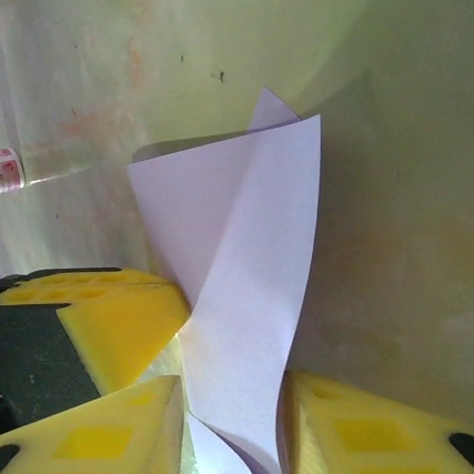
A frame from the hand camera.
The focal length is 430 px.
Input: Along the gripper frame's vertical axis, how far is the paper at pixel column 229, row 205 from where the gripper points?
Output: 2.7 cm up
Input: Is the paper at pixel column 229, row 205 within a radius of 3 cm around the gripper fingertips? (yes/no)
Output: no
